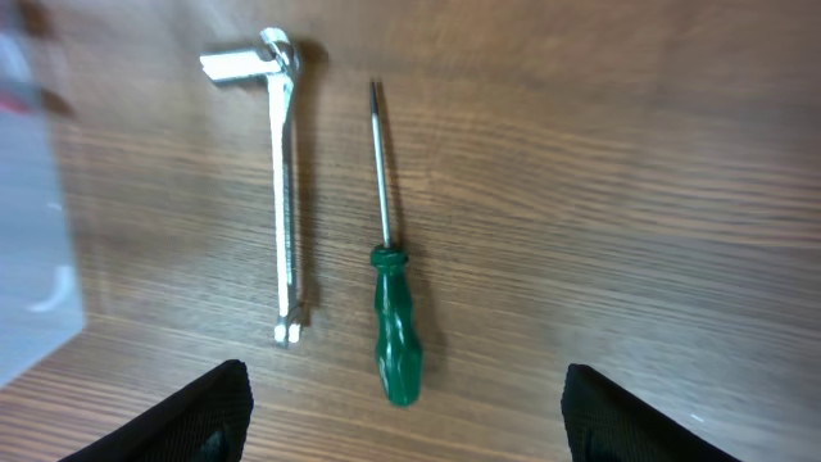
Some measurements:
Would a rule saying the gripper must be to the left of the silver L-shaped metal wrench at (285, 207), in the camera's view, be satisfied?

no

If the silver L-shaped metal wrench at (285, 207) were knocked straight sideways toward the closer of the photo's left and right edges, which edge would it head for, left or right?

left

